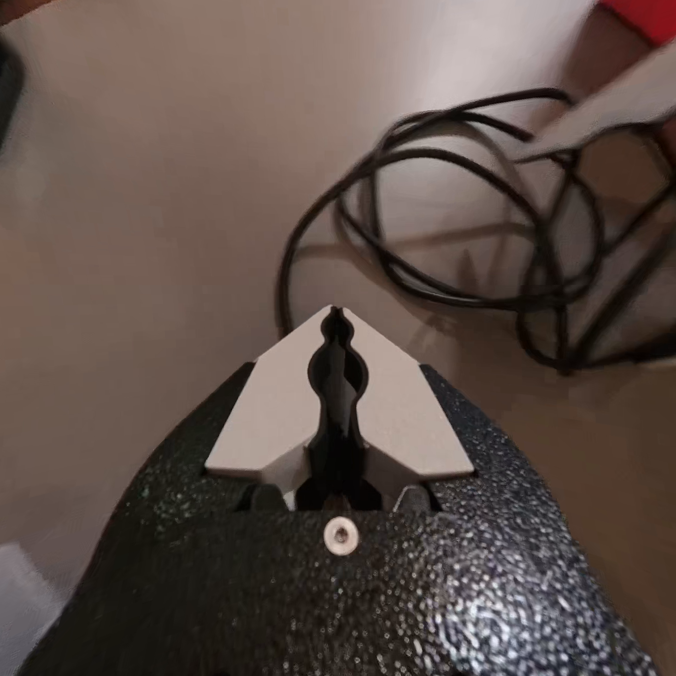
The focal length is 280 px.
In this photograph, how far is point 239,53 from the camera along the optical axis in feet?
0.617

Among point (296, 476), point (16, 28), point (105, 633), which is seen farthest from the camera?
point (16, 28)

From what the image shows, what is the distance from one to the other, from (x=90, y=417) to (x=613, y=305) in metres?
0.275

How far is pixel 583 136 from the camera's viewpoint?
0.391ft

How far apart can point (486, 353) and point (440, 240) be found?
0.070m

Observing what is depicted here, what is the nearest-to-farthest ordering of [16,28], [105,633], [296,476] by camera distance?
1. [105,633]
2. [296,476]
3. [16,28]

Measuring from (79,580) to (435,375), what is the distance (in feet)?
0.563

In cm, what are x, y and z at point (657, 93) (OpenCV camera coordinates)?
(11.4, -8.7, 10.2)

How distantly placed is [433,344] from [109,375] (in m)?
0.167

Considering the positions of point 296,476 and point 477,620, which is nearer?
point 477,620

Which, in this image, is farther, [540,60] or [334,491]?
[540,60]

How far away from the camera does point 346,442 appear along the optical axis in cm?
14.1

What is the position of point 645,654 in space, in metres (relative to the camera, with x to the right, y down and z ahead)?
(0.138, 0.142, 0.127)

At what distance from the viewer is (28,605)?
4.49 inches

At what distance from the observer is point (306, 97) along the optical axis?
0.184 metres

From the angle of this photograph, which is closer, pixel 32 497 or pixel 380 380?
pixel 380 380

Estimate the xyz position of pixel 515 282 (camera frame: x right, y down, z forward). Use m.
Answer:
(0.103, -0.032, 0.166)

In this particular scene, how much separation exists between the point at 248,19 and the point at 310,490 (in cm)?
29.9

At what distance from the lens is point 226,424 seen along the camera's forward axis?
74mm

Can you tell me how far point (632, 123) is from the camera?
0.110m

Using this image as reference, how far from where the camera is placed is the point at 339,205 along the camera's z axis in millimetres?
165

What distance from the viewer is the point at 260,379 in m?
0.089
